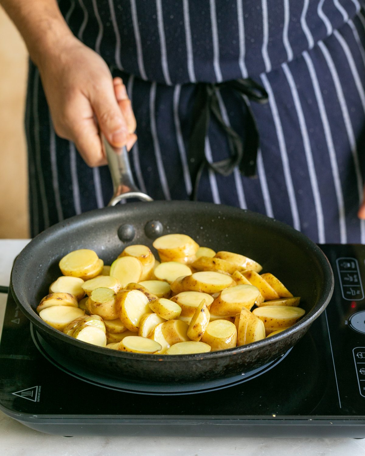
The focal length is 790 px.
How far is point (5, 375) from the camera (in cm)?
64.5
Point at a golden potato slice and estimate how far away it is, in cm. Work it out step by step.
Pixel: (278, 316)
Endpoints: (254, 314), (304, 314)
Span in the image = 304 − 254 = 50 px
True span ≈ 4.2 cm
Distance from the camera = focal length × true span ÷ span in the image = 790 × 4.2 ÷ 50 = 66.4 cm
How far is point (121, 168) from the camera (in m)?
0.821
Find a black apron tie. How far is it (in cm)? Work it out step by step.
Pixel: (234, 139)
Endpoints: (194, 199), (236, 79)
Span in the image = √((236 − 194)² + (199 − 79)²) = 127 px
True span ≈ 14.8 cm
Distance from the camera = focal length × true span ÷ span in the image = 790 × 14.8 ÷ 127 = 92.1 cm
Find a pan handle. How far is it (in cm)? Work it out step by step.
Pixel: (122, 174)
Endpoints: (103, 135), (130, 197)
Span in the image = √((130 − 103)² + (197 − 135)²) = 68 px
True span ≈ 7.0 cm
Distance from the camera = focal length × true span ÷ span in the image = 790 × 7.0 ÷ 68 = 81.3 cm
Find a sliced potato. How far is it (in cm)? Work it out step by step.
Pixel: (235, 300)
Endpoints: (210, 310), (258, 290)
Span in the image = √((258 − 210)² + (310 − 290)²) = 52 px
True span ≈ 4.4 cm
Distance from the camera = focal length × true span ÷ span in the image = 790 × 4.4 ÷ 52 = 66.8 cm
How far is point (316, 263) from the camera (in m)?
0.695
